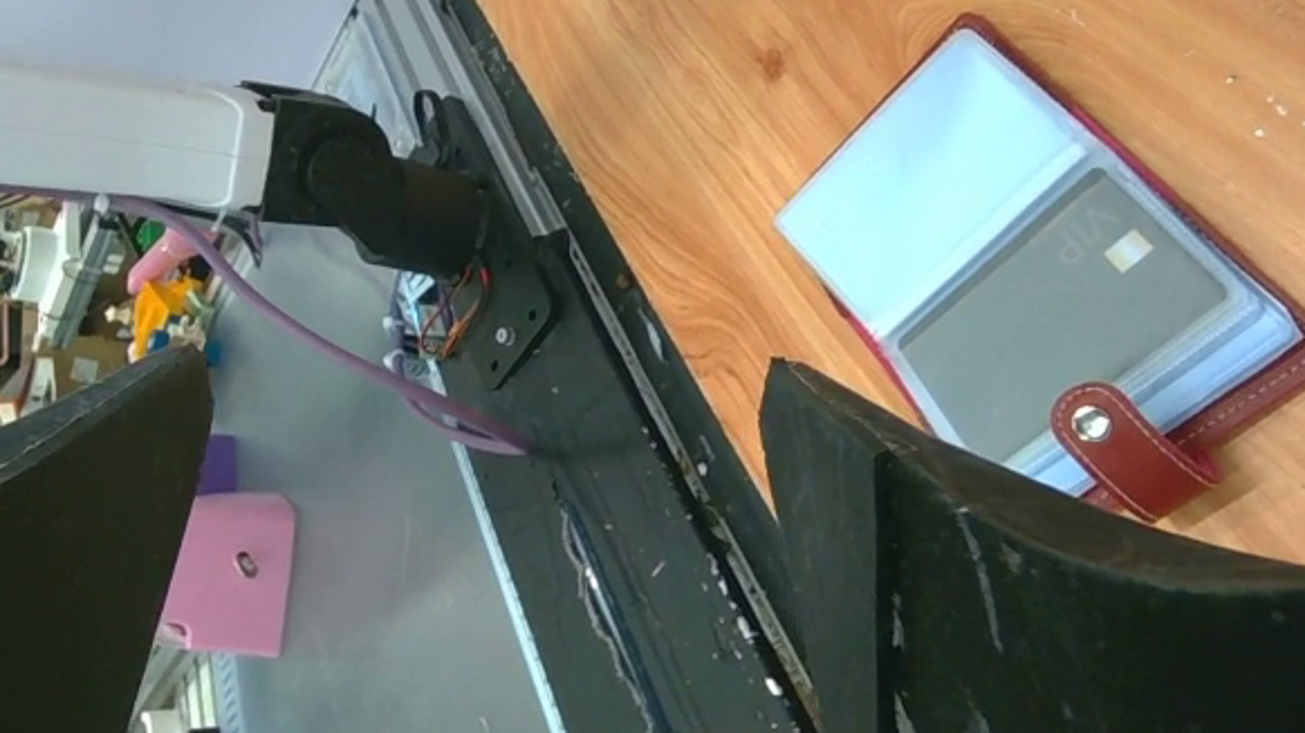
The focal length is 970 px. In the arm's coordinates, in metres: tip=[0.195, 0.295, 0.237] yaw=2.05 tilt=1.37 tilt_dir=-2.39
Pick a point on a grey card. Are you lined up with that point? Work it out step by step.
Grey card: pixel (1086, 290)
Spot straight below the gripper: (1111, 481)
Gap right in the picture ≈ 0.008 m (measured parallel to the ground, though from here the point appears left of the landing spot)
Gap up in the picture ≈ 0.054 m
Picture right, in the arm's axes = (cos(yaw), sin(yaw)) = (cos(2.05), sin(2.05)) = (-0.461, 0.887)
Picture up, in the arm's axes = (-sin(yaw), cos(yaw)) = (-0.887, -0.461)
Move = gap right * picture right + gap up * picture up = 0.008 * (-0.461, 0.887) + 0.054 * (-0.887, -0.461) = (-0.052, -0.018) m
New position = tip + move = (0.195, 0.295) + (-0.052, -0.018) = (0.143, 0.277) m
Length of the move = sqrt((-0.052)^2 + (-0.018)^2) = 0.055 m
Lined up (within 0.02 m)? 0.055 >= 0.02, so no
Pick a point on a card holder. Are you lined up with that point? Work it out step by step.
Card holder: pixel (967, 162)
Spot straight below the gripper: (1111, 481)
Gap right in the picture ≈ -0.019 m
Gap up in the picture ≈ 0.106 m
Picture right, in the arm's axes = (cos(yaw), sin(yaw)) = (cos(2.05), sin(2.05)) = (-0.461, 0.887)
Picture up, in the arm's axes = (-sin(yaw), cos(yaw)) = (-0.887, -0.461)
Move = gap right * picture right + gap up * picture up = -0.019 * (-0.461, 0.887) + 0.106 * (-0.887, -0.461) = (-0.085, -0.066) m
New position = tip + move = (0.195, 0.295) + (-0.085, -0.066) = (0.110, 0.229) m
Length of the move = sqrt((-0.085)^2 + (-0.066)^2) = 0.108 m
Lined up (within 0.02 m)? 0.108 >= 0.02, so no
